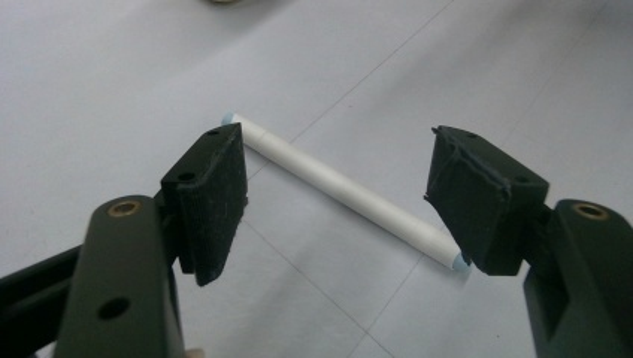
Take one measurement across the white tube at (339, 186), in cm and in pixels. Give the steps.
True size ~ 14.5 cm
Edge pixels: (224, 117), (463, 261)
Size in the image = sqrt((463 - 224)**2 + (261 - 117)**2) = 279 px
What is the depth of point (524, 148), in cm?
18.1
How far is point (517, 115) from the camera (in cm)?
19.4
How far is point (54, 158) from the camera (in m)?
0.182
